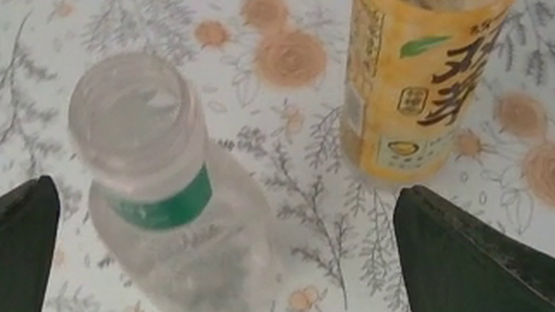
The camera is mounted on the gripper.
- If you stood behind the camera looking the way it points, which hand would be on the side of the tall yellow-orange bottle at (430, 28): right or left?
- Right.
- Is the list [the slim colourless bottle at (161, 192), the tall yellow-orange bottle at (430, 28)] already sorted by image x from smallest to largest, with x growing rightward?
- Yes.
